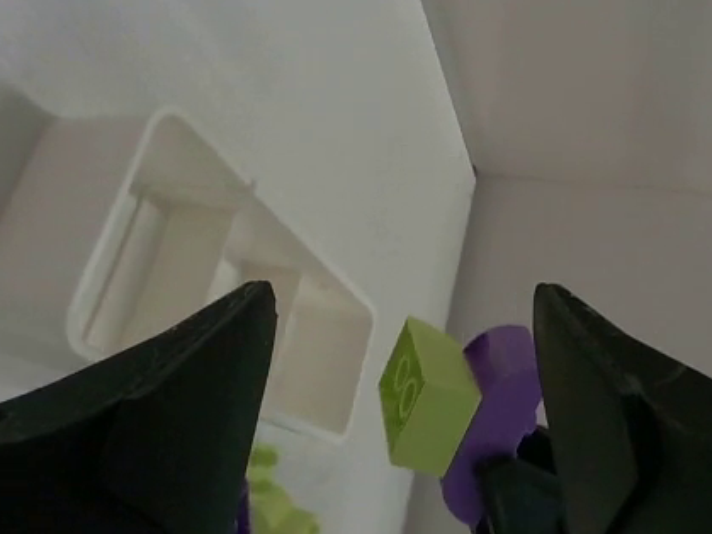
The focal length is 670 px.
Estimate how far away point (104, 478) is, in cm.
6.9
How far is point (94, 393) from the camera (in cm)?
8.2
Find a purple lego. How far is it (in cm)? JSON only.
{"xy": [500, 356], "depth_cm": 21.9}
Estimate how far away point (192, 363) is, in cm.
9.5
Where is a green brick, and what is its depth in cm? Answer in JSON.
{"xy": [429, 393], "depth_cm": 20.2}
